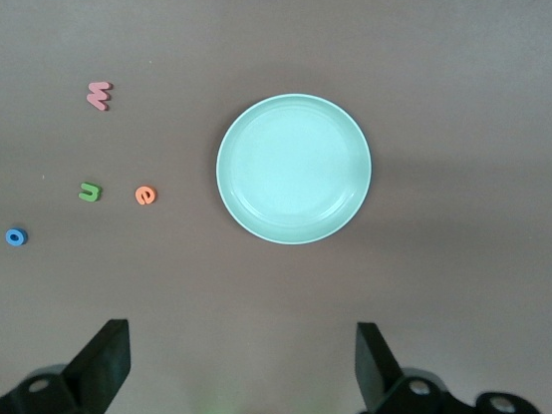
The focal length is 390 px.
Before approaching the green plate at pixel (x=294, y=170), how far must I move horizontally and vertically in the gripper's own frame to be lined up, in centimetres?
4.5 to the right, 4.5 up

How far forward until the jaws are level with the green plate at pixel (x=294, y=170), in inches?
14.2

